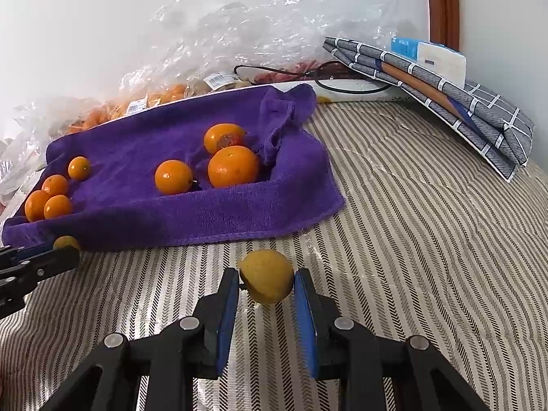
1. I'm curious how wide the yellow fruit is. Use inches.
1.0 in
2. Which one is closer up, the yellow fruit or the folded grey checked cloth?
the yellow fruit
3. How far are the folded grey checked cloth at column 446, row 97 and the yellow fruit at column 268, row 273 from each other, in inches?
10.2 in
